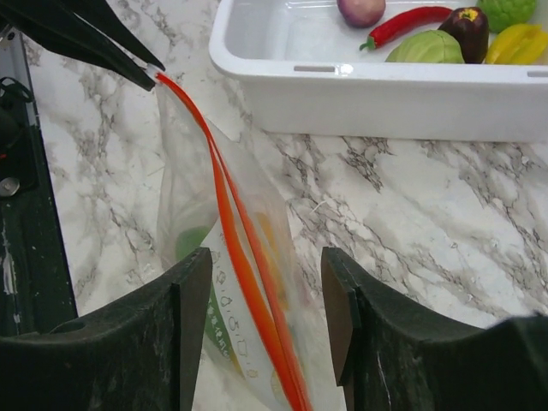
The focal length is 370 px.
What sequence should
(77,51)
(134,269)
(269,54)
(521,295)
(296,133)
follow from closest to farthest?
1. (77,51)
2. (521,295)
3. (134,269)
4. (296,133)
5. (269,54)

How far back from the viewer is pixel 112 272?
1.436 feet

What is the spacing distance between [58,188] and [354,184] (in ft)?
1.267

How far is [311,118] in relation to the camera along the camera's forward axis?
0.440 metres

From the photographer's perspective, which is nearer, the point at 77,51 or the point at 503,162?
the point at 77,51

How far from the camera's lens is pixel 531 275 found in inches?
15.24

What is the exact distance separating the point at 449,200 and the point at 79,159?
19.04 inches

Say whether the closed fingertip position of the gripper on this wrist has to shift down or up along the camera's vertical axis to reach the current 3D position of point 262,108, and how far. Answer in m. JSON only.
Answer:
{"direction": "up", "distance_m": 0.132}

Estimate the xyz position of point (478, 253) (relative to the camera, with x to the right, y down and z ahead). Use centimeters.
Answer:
(22.7, 5.3, 40.3)

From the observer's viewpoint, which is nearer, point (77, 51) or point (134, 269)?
point (77, 51)

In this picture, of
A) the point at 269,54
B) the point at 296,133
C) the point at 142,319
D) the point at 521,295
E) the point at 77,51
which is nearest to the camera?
the point at 142,319

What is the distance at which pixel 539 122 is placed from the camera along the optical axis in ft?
1.304

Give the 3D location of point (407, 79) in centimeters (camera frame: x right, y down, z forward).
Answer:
(12.0, -11.4, 33.1)

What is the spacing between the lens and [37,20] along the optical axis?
8.14 inches

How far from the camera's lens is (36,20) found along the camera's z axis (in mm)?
207

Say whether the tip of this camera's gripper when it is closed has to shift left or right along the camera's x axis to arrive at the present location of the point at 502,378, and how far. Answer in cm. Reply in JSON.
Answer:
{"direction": "right", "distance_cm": 2.5}

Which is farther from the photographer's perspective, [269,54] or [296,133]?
[269,54]

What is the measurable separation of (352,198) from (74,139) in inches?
15.54

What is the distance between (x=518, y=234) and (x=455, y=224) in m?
0.068

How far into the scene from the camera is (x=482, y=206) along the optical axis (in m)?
0.425

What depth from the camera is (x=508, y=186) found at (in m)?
0.433

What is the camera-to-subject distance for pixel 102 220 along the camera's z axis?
469 millimetres

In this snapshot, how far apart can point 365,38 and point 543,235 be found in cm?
35.9

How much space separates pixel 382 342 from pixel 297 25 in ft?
1.951

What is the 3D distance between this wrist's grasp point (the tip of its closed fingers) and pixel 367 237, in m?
0.296

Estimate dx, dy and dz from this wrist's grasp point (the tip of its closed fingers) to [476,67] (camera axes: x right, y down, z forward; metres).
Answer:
(0.186, -0.145, 0.180)

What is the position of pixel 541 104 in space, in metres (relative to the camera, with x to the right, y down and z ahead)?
(0.270, -0.102, 0.363)
